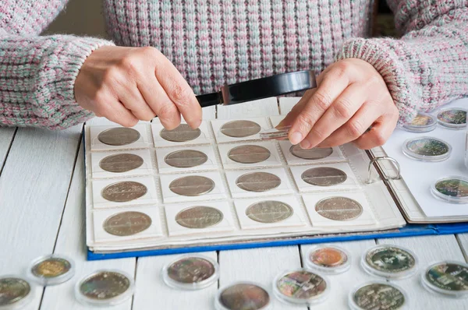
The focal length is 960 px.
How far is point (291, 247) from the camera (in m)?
0.619
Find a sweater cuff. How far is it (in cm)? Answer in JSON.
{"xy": [64, 82], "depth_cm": 73.4}
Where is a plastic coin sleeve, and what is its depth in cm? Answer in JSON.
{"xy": [104, 288], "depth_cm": 57.8}
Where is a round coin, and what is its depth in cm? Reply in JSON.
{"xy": [300, 287], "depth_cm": 57.9}
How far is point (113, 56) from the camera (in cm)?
72.5
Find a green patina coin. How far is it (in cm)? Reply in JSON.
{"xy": [390, 259], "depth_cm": 60.4}
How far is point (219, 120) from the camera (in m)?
0.789
